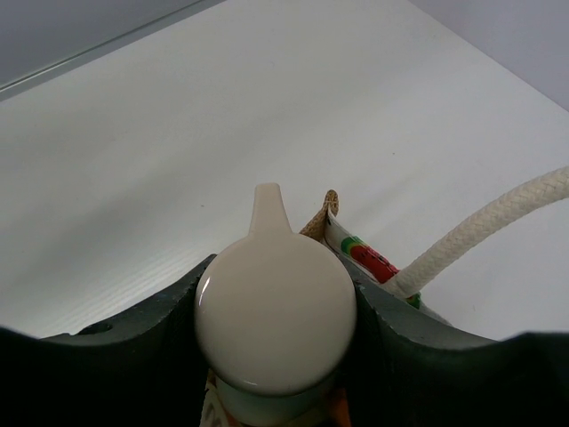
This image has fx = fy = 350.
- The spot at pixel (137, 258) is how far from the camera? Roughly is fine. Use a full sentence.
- Seen from the camera, the spot at pixel (137, 258) lies at a depth of 0.32 metres.
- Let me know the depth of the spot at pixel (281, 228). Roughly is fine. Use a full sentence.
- Seen from the camera, the spot at pixel (281, 228) lies at a depth of 0.12 metres.
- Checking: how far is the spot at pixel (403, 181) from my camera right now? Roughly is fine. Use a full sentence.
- The camera sees the spot at pixel (403, 181) at a depth of 0.36 metres.
